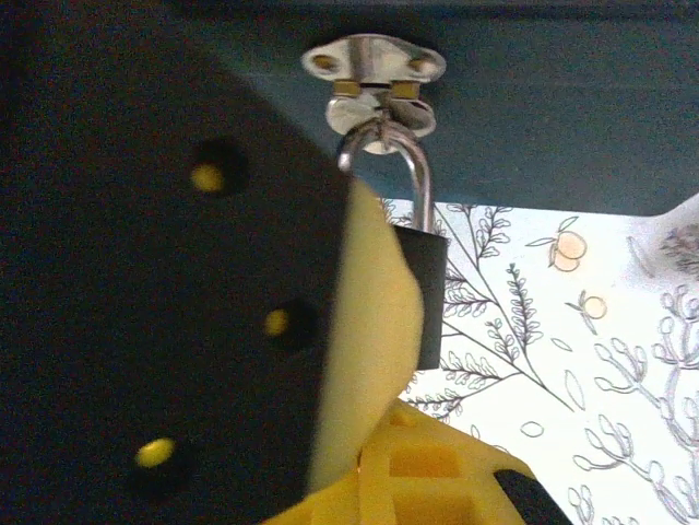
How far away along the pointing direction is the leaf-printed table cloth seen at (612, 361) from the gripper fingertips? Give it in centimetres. Roughly 3.1 centimetres ahead of the tips.
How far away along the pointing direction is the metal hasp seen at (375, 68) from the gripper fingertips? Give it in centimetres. Roughly 1.4 centimetres ahead of the tips.
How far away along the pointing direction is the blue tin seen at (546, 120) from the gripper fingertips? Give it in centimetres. Roughly 2.2 centimetres ahead of the tips.
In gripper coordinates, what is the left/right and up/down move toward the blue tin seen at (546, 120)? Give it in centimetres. Move the gripper 3.9 centimetres right and 6.1 centimetres up.
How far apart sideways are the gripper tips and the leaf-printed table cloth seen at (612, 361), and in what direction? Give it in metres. 0.076 metres right.
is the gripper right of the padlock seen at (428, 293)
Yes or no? no
